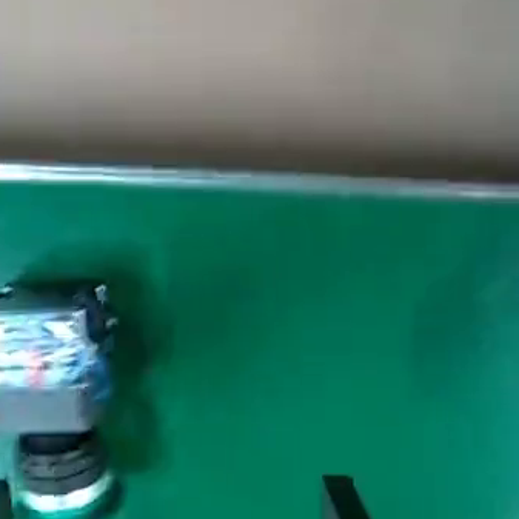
[request] How far is the long green conveyor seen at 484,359 displaced sideways from the gripper fingers?
(a) right 4 inches (b) left 4 inches
[reply] (a) right 4 inches
[request] Up-down offset from the TCP line to the long green conveyor, per the wrist camera?
(a) down 1 inch (b) up 1 inch
[reply] (b) up 1 inch
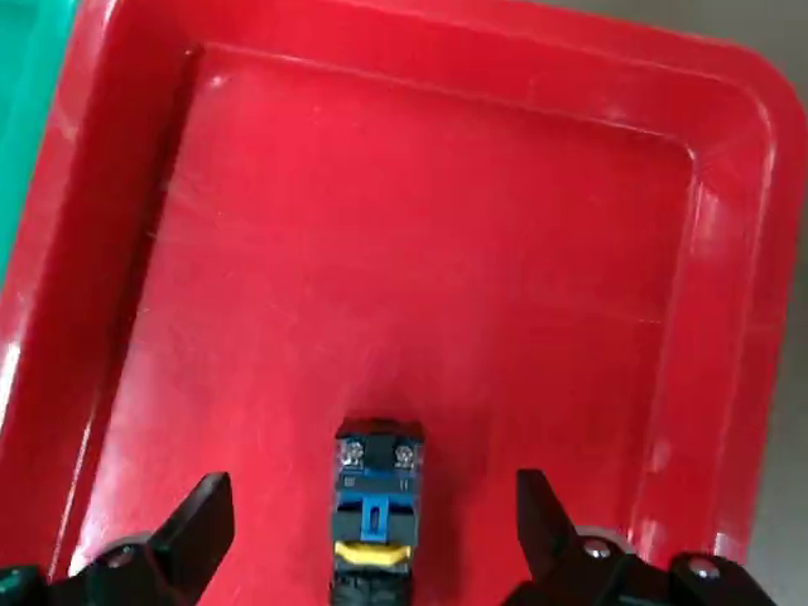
[request] How far is the green tray seen at 38,44 displaced sideways from the gripper fingers?
(a) right 5 inches (b) left 5 inches
[reply] (b) left 5 inches
[request] Up-down offset from the TCP line to the green tray seen at 38,44, per the wrist camera?
(a) down 6 inches (b) up 6 inches
[reply] (b) up 6 inches
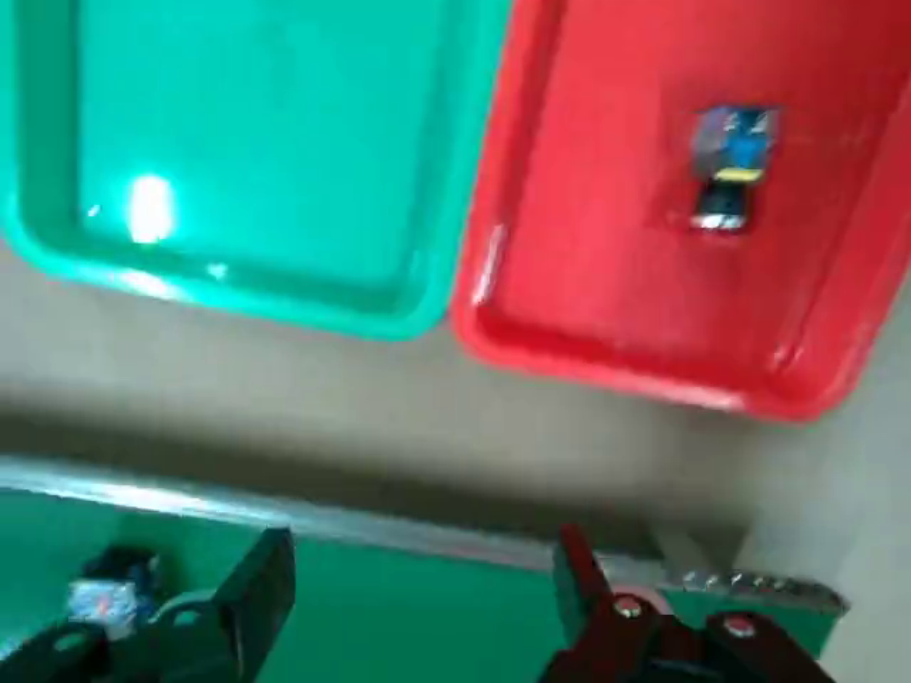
[request] How far is the red tray seen at 590,283 displaced sideways from the gripper fingers?
(a) left 4 inches (b) right 4 inches
[reply] (b) right 4 inches
[request] Up-down offset from the TCP line to the green tray seen at 258,157, per the wrist camera?
(a) down 6 inches (b) up 6 inches
[reply] (b) up 6 inches
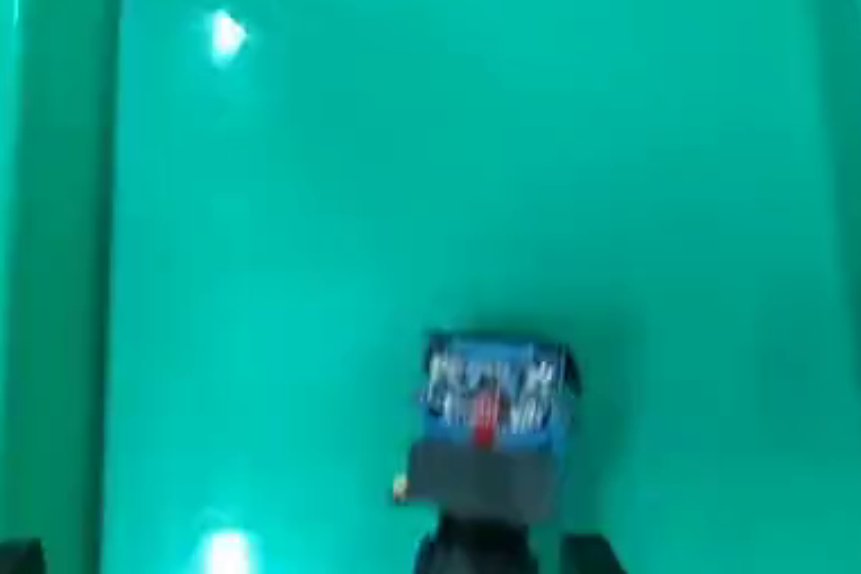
[request] How far is the green tray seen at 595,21 displaced sideways from the gripper fingers?
(a) right 3 inches (b) left 3 inches
[reply] (a) right 3 inches
[request] Up-down offset from the TCP line to the green tray, per the wrist camera?
(a) up 4 inches (b) down 4 inches
[reply] (a) up 4 inches
